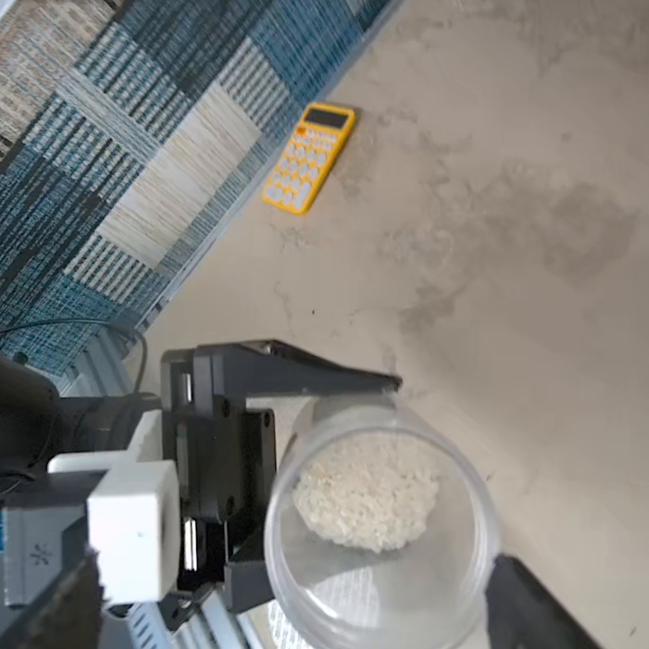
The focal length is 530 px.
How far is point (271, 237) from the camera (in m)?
0.675
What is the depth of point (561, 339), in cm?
43.5
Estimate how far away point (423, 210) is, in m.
0.563
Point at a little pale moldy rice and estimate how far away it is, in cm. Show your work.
Pixel: (390, 506)
Endpoints: (354, 546), (377, 431)
Span in the image = √((377 − 354)² + (546 − 431)²) = 117 px
Physical span ≈ 3.4 cm
Distance from the camera = focal length × physical span ÷ span in the image = 530 × 3.4 ÷ 117 = 15.4 cm
